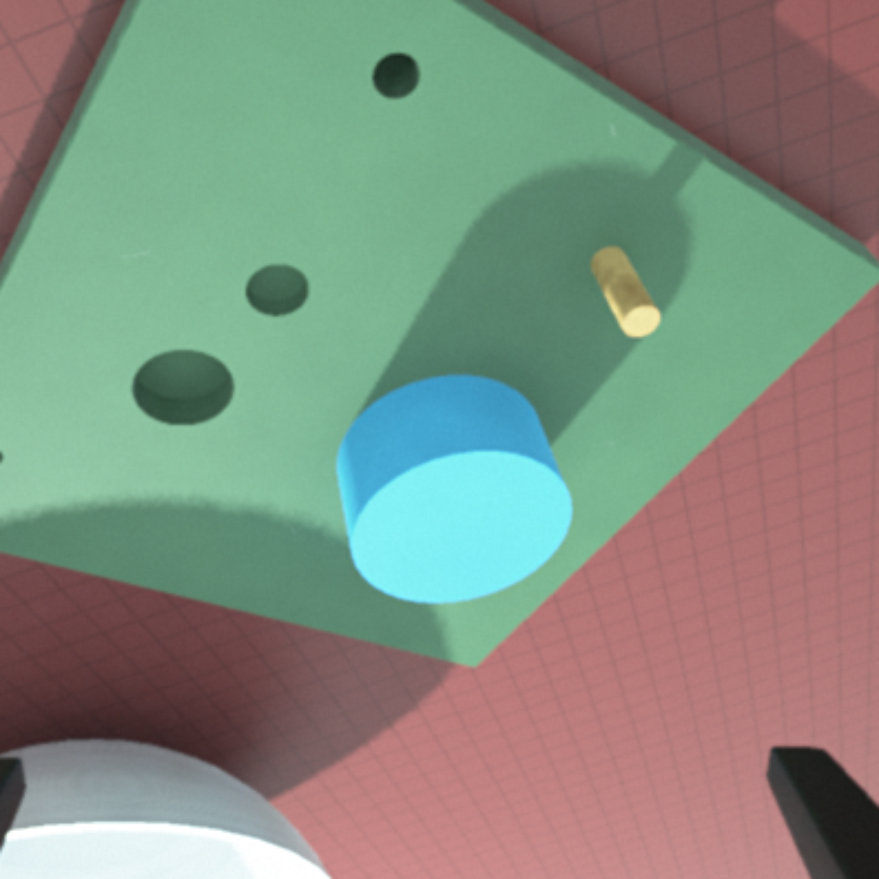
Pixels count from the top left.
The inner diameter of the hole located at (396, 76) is 0.8 cm.
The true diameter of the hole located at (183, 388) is 2.1 cm.
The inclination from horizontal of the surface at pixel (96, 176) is 0 degrees.
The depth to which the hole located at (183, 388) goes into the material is 0.9 cm.
